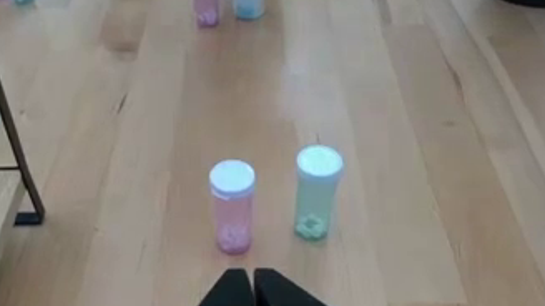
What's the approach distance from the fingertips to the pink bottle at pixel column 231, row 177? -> Roughly 205 mm
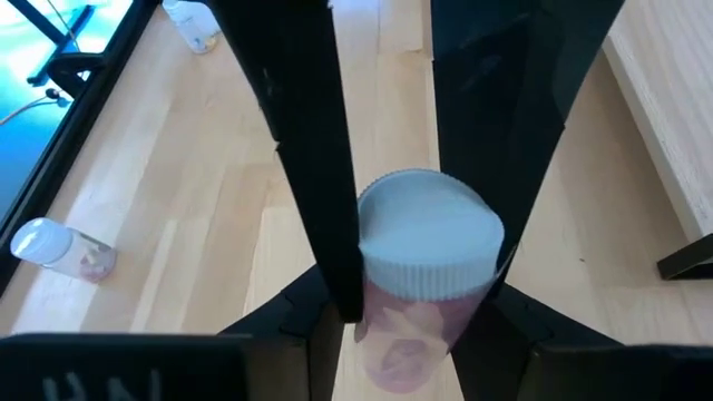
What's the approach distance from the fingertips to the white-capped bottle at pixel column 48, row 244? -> Roughly 145 mm
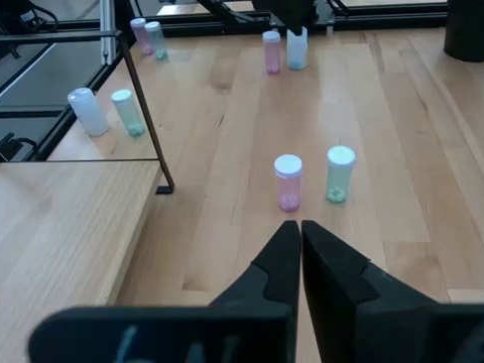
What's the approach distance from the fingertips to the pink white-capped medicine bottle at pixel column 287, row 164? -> Roughly 205 mm
